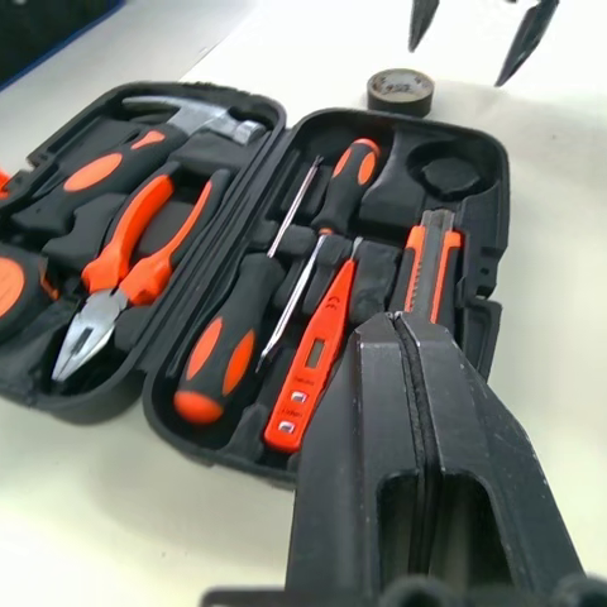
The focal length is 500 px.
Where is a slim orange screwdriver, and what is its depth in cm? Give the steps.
Location: (309, 374)
Endpoints: (297, 347), (333, 362)
Size in pixels = √((333 - 297)² + (362 - 347)²) = 39 px
Real size ≈ 1.9 cm
Depth = focal length × real size / size in pixels = 500 × 1.9 / 39 = 24.4 cm
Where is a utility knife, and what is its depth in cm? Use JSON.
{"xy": [425, 272], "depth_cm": 26.6}
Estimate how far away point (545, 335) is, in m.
0.27
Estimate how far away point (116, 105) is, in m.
0.36
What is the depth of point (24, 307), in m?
0.24
